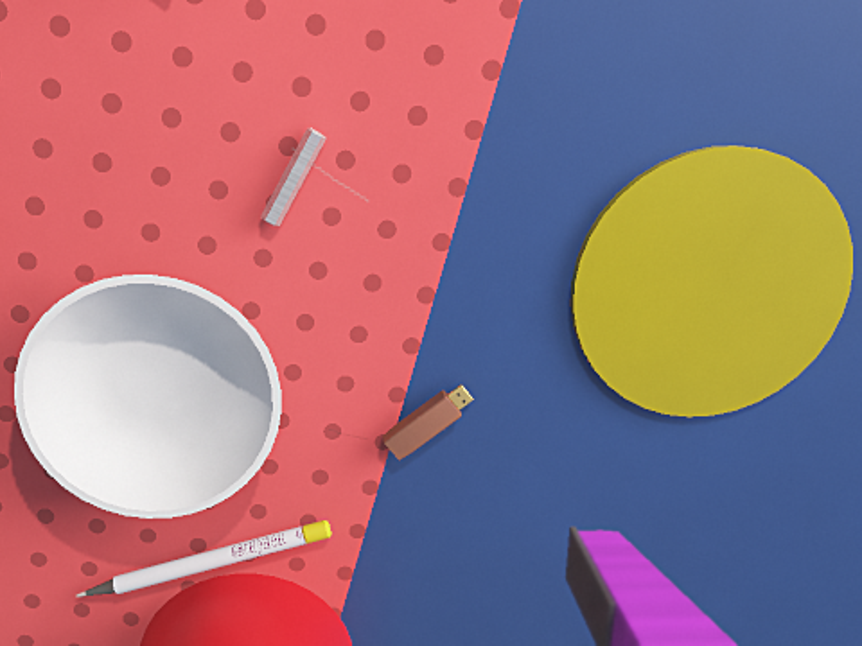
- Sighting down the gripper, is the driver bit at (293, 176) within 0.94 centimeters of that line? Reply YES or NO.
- NO
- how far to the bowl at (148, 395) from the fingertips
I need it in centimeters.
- I estimate 21.5 centimeters.
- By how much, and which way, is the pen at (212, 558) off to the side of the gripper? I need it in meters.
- 0.034 meters to the left, more or less.
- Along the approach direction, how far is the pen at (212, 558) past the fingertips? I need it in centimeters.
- The pen at (212, 558): 19.6 centimeters.
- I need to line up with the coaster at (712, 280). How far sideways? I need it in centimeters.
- 15.6 centimeters to the right, approximately.
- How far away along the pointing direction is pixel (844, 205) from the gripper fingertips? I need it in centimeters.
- 20.8 centimeters in the pointing direction.
